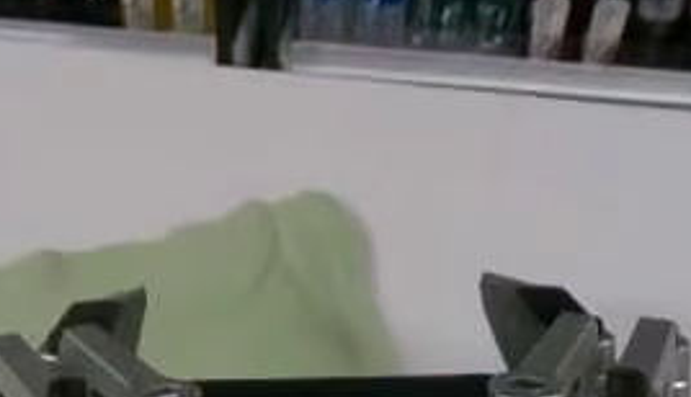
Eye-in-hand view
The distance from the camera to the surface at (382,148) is 360 millimeters.
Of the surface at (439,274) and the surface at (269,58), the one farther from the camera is the surface at (269,58).
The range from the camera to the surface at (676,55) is 1136 millimeters.
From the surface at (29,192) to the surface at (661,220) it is 245 millimeters.
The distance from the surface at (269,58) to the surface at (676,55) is 536 millimeters.
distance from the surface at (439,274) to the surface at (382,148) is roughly 71 millimeters
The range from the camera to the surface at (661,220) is 340 millimeters.
